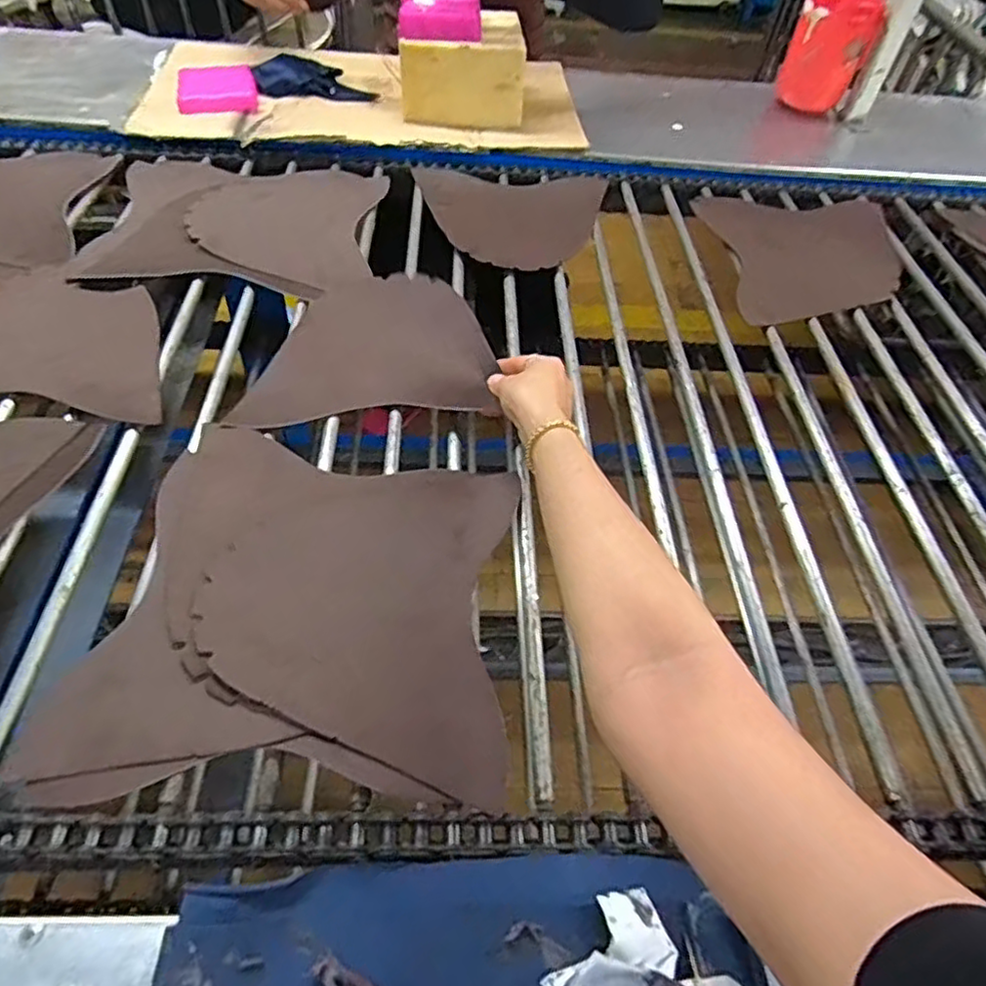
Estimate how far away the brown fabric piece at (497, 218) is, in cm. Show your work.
Opposite edges: (411, 172), (607, 184)
Actual span ~ 24.9 cm
Span in the image = sqrt((607 - 411)**2 + (184 - 172)**2) = 196 px
Focal length ~ 680 px
Depth = focal length * actual span / span in the image = 680 * 24.9 / 196 = 86.4 cm
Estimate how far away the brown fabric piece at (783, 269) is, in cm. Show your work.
Opposite edges: (696, 217), (884, 218)
Actual span ~ 23.8 cm
Span in the image = sqrt((884 - 696)**2 + (218 - 217)**2) = 188 px
Depth = focal length * actual span / span in the image = 680 * 23.8 / 188 = 86.1 cm
